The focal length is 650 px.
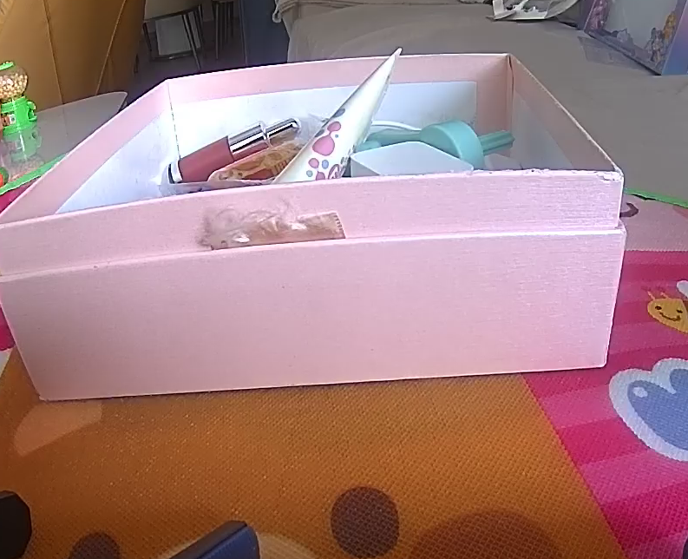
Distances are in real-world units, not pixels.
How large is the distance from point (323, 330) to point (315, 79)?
0.20m

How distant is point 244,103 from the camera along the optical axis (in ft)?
1.17

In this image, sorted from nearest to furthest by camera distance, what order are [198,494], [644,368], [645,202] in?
[198,494], [644,368], [645,202]

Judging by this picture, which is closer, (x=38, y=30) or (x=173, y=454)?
(x=173, y=454)

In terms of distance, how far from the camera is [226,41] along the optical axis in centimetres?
391.7

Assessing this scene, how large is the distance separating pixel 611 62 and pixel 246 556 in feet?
3.79

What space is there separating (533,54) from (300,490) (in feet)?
3.56

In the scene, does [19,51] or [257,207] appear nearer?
[257,207]

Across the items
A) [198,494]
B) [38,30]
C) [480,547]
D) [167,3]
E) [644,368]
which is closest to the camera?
[480,547]

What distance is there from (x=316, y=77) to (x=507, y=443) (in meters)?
0.24

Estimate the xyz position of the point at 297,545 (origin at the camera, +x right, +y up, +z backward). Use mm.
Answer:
(-14, -66, -154)

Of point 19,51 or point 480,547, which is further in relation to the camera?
point 19,51

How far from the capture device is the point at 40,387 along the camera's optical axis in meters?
0.21

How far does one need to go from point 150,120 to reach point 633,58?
1.04 meters

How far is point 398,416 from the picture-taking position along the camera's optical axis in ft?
0.63

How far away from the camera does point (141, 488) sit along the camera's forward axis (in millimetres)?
178

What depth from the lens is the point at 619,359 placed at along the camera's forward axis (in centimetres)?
20.6

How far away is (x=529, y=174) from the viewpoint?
0.17 meters

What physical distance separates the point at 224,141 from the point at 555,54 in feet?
3.04

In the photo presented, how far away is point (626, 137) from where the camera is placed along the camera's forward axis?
0.63m

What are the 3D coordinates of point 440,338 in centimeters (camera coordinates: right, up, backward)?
(3.0, -1.8, -19.7)

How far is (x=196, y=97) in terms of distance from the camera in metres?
0.35

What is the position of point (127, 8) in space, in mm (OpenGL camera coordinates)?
(-755, 921, -1971)
